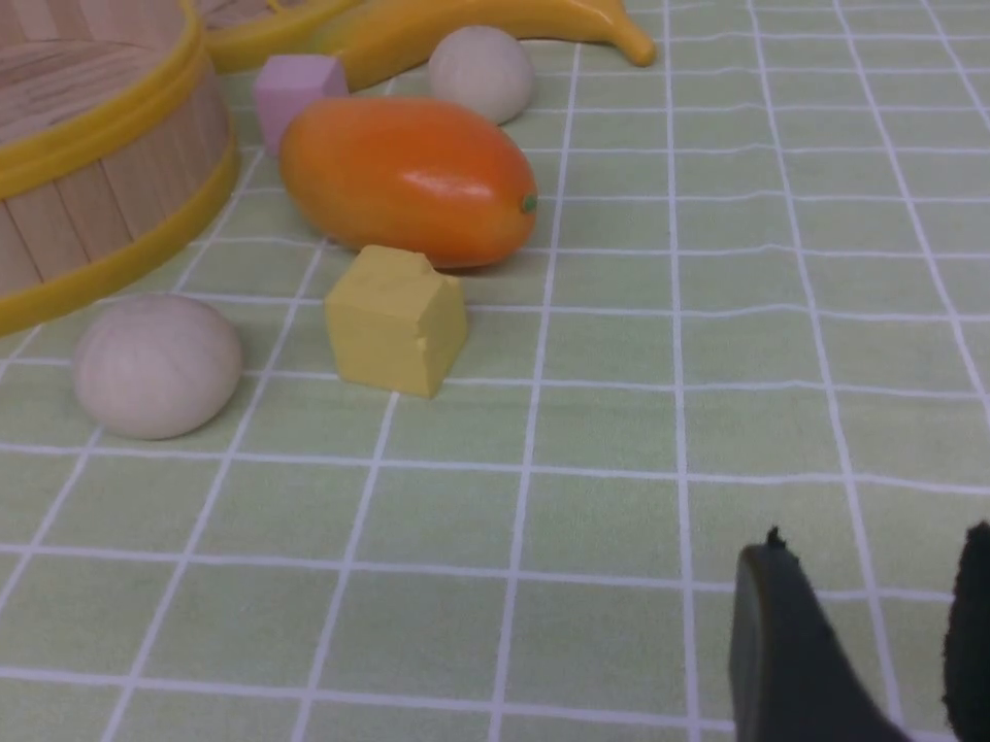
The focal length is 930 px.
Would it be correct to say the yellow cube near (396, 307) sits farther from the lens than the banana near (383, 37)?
no
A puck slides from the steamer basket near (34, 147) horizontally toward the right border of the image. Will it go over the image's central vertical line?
yes
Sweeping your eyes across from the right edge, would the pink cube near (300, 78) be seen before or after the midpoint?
after
